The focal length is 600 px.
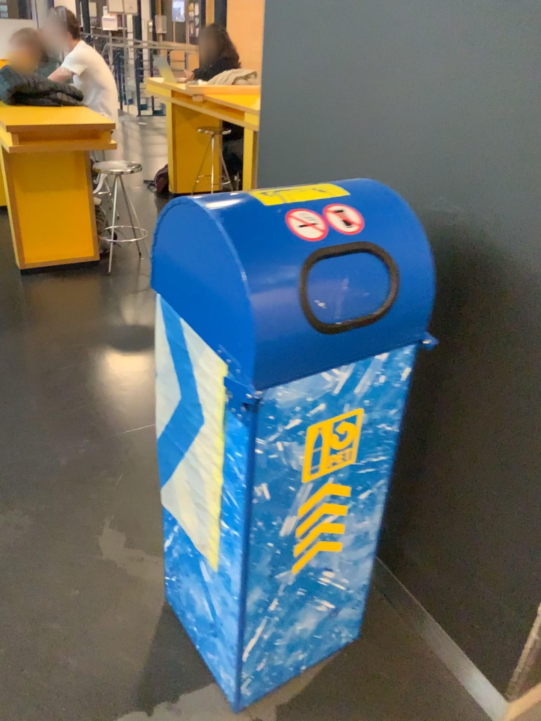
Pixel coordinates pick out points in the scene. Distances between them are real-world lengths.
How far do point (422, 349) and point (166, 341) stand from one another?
1.54ft

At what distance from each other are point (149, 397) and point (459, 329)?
1.47 meters

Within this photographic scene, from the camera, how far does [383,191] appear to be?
1050 mm

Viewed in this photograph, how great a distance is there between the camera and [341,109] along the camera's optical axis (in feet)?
4.60

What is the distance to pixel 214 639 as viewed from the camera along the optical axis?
136cm

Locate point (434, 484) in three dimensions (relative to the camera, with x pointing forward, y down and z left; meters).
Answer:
(1.37, 0.30, -0.38)

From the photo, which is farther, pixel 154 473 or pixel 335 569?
pixel 154 473

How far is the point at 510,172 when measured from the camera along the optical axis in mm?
1027

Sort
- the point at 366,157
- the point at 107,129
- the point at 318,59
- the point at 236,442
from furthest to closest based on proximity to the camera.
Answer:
the point at 107,129 > the point at 318,59 > the point at 366,157 > the point at 236,442

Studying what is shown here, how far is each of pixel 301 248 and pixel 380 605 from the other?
43.1 inches

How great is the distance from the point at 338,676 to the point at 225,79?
4.20 m

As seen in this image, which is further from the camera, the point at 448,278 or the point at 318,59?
the point at 318,59

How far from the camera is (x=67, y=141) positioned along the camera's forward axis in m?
2.85

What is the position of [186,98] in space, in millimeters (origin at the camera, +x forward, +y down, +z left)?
(4535, -1930, 633)

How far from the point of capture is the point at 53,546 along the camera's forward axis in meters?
1.70

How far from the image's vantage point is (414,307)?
1005 millimetres

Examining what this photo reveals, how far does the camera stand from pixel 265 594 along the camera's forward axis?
1.16 meters

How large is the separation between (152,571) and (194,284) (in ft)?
3.23

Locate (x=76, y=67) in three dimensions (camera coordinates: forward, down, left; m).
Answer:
(3.70, -1.77, 1.20)

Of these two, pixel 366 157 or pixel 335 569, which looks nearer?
pixel 335 569

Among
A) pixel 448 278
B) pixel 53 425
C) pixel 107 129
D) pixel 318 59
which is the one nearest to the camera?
pixel 448 278

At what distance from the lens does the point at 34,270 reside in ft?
11.5

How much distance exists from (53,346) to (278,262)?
211cm
